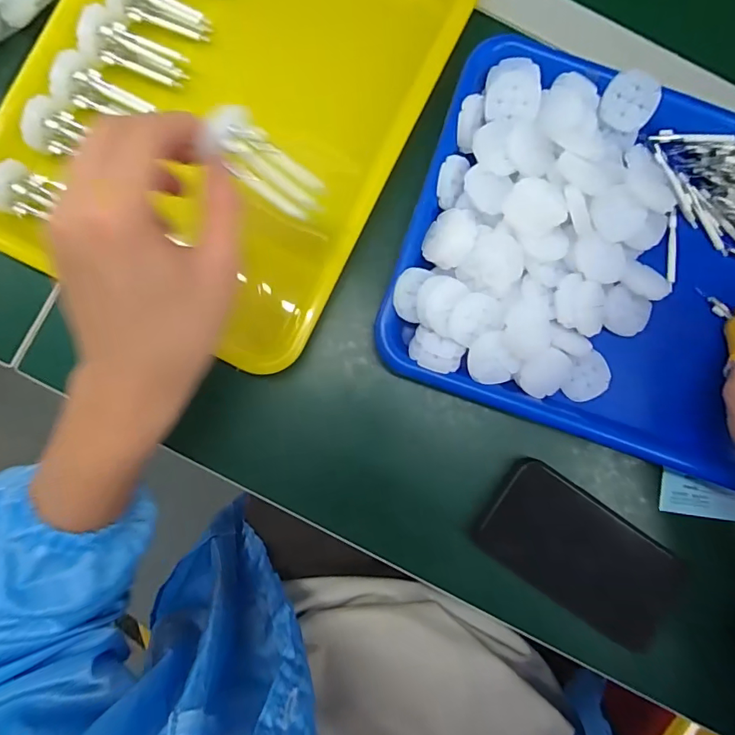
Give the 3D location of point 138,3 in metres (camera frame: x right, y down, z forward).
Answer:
(-0.158, -0.251, 0.326)

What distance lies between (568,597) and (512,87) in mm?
349

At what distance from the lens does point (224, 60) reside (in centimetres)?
34.3

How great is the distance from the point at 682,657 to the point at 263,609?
0.993 ft

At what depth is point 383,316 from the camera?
0.32m

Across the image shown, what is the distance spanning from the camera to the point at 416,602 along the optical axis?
417mm

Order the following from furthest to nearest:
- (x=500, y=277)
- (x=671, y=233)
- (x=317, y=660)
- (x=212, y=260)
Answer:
(x=317, y=660)
(x=671, y=233)
(x=500, y=277)
(x=212, y=260)

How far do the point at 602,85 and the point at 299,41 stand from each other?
21.8 centimetres

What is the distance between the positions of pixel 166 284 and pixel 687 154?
36.8cm

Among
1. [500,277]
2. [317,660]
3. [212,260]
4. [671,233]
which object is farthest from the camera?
[317,660]

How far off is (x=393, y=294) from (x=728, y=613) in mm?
322

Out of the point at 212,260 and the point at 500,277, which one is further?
the point at 500,277

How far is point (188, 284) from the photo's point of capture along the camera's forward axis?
22.1cm

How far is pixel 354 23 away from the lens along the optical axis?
1.144 ft

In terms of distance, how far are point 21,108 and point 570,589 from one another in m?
0.48

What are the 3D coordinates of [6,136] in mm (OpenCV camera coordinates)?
(-230, -148, 302)

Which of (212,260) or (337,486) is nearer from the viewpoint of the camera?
(212,260)

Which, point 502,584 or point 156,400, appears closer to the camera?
point 156,400

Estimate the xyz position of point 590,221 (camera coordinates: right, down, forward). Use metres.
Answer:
(0.148, -0.097, 0.312)

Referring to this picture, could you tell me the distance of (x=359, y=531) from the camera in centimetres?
34.3

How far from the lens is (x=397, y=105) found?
1.092 ft

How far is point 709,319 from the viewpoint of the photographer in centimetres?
34.0

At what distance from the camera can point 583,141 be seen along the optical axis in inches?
12.26
